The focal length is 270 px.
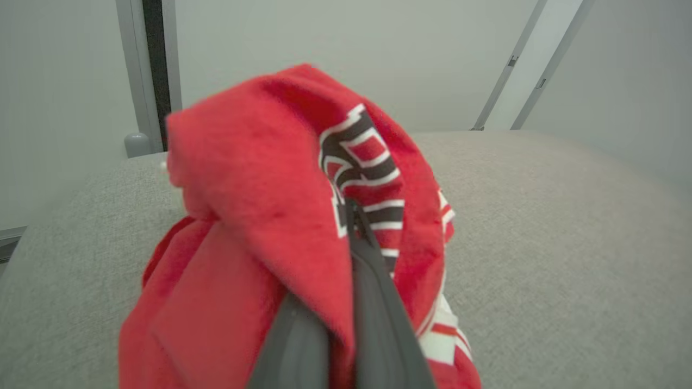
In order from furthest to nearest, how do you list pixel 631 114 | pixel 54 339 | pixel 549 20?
pixel 549 20 → pixel 631 114 → pixel 54 339

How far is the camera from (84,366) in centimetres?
11.3

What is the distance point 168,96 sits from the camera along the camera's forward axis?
1.476 ft

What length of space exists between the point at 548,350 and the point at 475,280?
5.3cm

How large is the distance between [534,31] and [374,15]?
592 mm

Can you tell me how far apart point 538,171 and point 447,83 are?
554 mm

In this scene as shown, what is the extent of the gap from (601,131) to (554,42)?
303mm

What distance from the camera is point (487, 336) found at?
0.149 metres

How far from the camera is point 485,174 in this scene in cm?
33.5

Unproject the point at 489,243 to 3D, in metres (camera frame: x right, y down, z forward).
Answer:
(0.118, 0.040, 0.219)

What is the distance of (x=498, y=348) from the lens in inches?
5.67

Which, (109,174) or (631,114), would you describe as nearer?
(109,174)

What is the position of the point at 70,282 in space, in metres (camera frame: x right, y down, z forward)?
(-0.161, 0.051, 0.146)

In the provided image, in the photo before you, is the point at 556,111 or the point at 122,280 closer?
the point at 122,280

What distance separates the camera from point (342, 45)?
0.567 m

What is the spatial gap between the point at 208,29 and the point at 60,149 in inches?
12.11

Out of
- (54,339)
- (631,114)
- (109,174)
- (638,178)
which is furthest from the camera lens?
(631,114)

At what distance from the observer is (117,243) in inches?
6.59

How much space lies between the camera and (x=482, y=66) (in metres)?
0.880

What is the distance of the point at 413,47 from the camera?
2.208ft

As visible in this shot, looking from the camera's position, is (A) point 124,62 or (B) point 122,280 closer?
(B) point 122,280

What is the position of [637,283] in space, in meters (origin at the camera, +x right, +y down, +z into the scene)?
(0.246, 0.076, 0.212)

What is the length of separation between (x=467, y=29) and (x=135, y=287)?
2.987 feet
